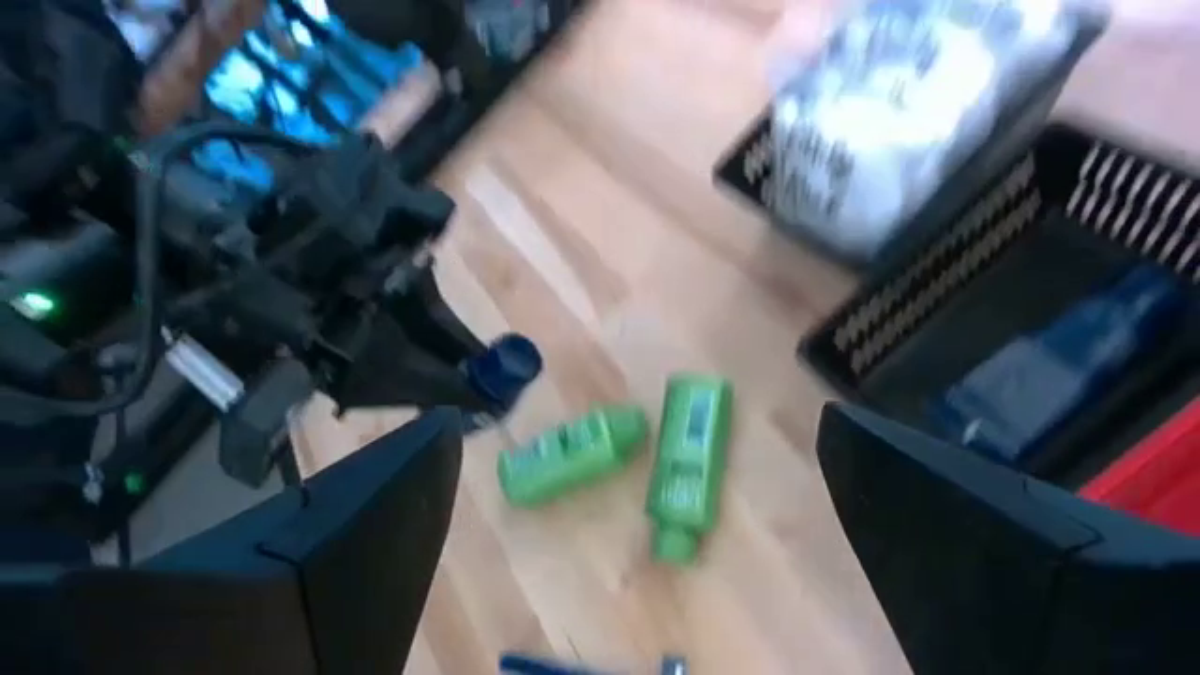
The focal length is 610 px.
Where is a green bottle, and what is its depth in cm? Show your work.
Position in the image: (698, 409)
Endpoints: (673, 560), (704, 375)
Size in the image = √((704 - 673)² + (560 - 375)²) = 188 px
Real size ≈ 9.8 cm
Distance from the camera = focal length · real size / size in the image = 610 · 9.8 / 188 = 31.8 cm
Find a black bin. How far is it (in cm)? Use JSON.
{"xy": [1090, 209], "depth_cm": 27.8}
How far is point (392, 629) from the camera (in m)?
0.077
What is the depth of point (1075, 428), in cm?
25.9
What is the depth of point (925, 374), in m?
0.298
